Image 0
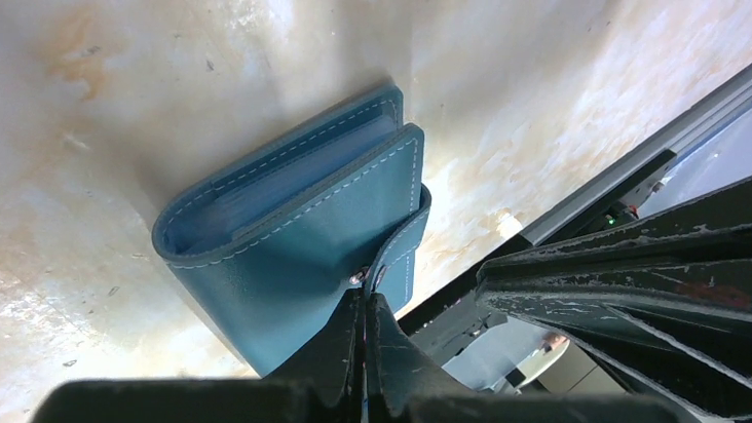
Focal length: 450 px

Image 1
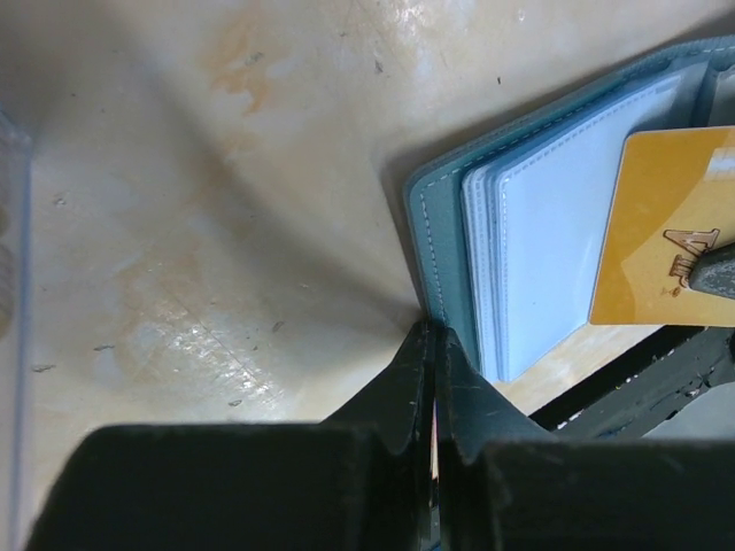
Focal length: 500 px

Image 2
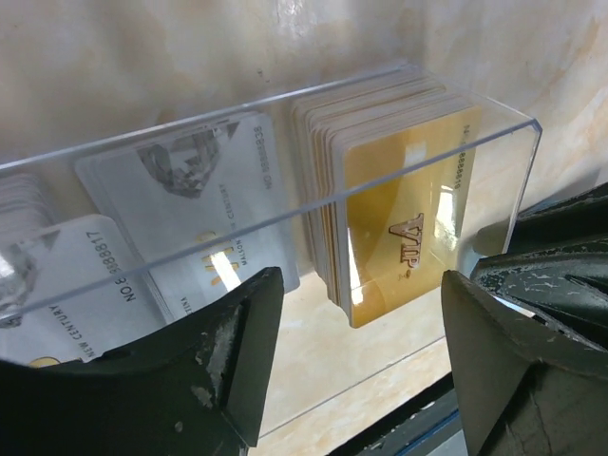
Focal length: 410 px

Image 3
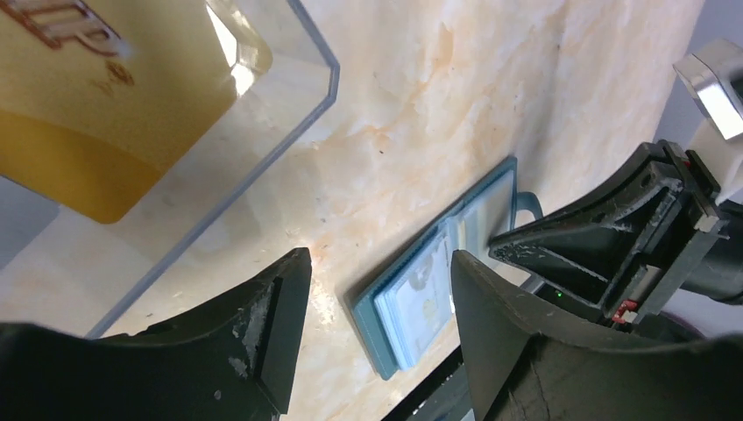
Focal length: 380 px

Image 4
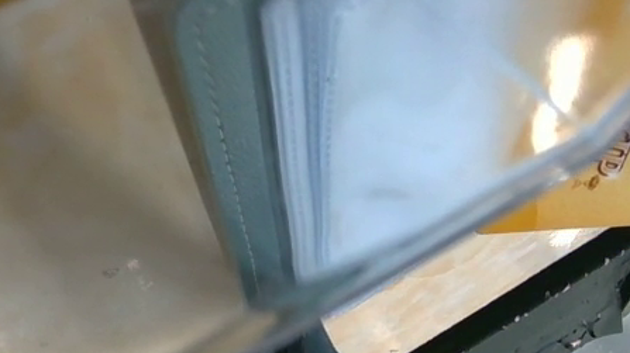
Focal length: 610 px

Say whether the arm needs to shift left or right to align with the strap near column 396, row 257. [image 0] right
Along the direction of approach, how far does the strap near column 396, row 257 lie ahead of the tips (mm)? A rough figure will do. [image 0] 14
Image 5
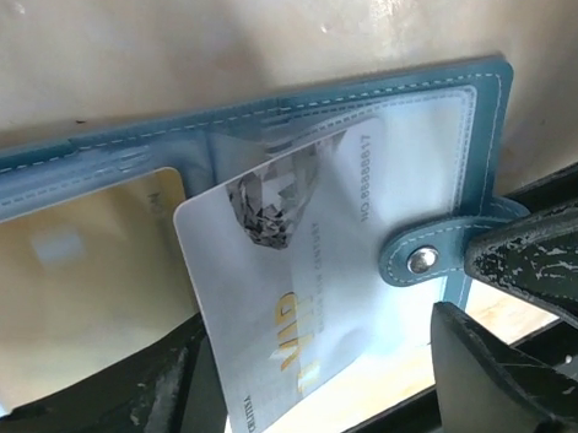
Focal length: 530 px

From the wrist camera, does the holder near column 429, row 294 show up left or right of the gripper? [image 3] right
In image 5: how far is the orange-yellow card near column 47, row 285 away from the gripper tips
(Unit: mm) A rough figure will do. 72
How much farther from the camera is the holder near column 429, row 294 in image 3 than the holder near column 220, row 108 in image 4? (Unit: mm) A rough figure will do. 152
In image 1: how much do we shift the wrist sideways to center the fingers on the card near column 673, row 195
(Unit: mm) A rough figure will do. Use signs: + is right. +66
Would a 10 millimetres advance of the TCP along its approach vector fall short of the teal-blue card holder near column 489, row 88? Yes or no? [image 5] yes
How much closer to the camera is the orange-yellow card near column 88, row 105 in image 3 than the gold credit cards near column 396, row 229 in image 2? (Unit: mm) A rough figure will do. 48
